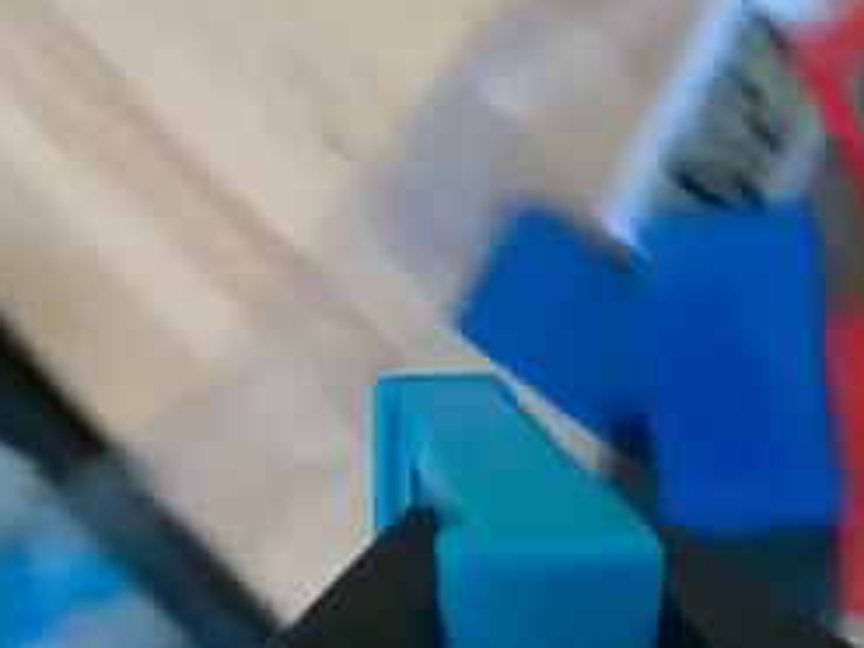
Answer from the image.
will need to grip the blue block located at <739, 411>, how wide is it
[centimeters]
Maybe 3.5 cm.
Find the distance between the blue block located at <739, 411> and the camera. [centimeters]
Around 22.5 cm.
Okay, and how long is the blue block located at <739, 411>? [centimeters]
I'd say 6.4 cm.
